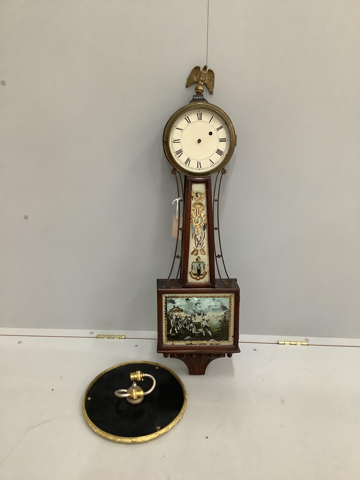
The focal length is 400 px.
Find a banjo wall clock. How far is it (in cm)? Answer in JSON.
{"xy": [198, 257], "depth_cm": 129.7}
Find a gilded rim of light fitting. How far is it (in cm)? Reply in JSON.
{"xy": [144, 436], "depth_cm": 113.4}
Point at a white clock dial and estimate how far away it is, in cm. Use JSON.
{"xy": [199, 140], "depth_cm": 123.9}
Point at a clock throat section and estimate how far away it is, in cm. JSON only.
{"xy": [198, 234], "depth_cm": 128.3}
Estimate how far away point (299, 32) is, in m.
1.260
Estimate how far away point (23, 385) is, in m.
1.326
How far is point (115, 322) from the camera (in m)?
1.570
